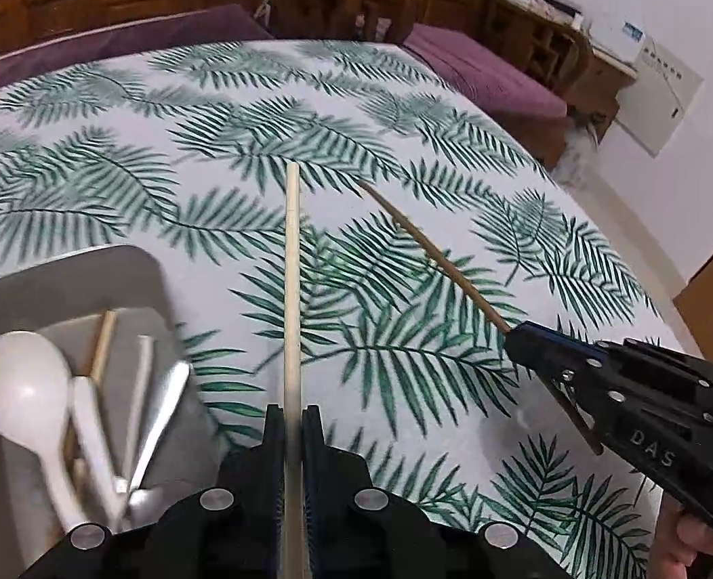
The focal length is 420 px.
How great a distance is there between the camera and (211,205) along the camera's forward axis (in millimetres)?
299

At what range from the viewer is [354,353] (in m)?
0.25

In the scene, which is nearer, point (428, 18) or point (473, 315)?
point (473, 315)

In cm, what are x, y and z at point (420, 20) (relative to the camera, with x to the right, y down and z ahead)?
(26.1, -95.0, 124.7)

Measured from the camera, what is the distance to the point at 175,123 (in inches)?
14.18

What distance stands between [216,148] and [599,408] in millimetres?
348

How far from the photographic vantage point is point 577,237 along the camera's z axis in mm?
411

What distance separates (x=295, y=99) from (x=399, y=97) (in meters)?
0.14

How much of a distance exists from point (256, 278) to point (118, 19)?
3.482ft

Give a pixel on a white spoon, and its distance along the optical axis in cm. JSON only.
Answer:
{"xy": [22, 383], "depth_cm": 15.7}

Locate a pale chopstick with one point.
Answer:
(292, 288)

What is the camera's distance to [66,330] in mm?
204

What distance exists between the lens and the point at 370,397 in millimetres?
237

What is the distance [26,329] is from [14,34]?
109.2 centimetres

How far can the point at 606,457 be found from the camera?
251 mm

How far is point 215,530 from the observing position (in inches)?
2.66

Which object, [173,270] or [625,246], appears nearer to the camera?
[173,270]

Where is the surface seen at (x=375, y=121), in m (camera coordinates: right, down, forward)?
(0.025, -0.187, 0.438)

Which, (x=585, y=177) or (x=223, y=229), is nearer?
(x=223, y=229)
